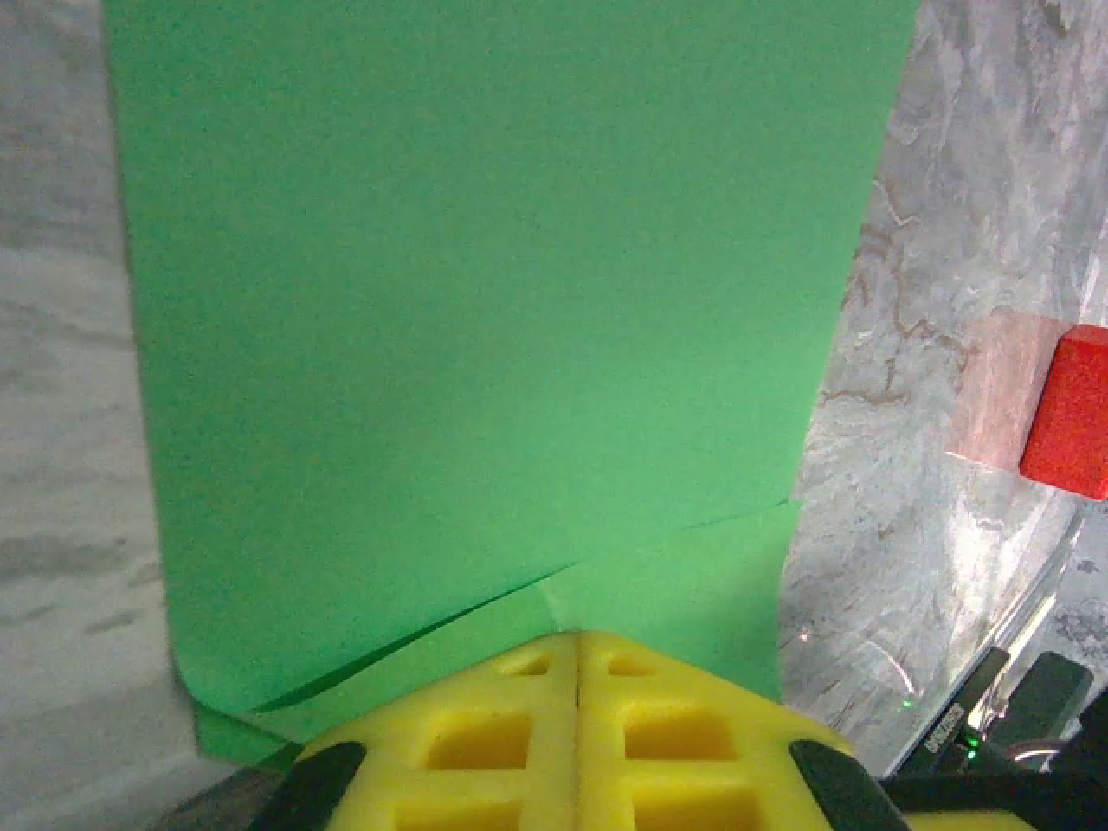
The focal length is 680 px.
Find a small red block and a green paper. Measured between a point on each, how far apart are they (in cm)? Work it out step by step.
Small red block: pixel (1067, 445), depth ≈ 26.4 cm
Green paper: pixel (490, 269), depth ≈ 6.5 cm
Difference across the image ≈ 20.7 cm
Depth difference = 26.4 − 6.5 = 19.9 cm
Distance = √(difference across the image² + depth difference²) = √(20.7² + 19.9²) = 28.7 cm
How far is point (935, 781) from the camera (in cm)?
10.9
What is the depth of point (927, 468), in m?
0.187
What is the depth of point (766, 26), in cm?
8.2
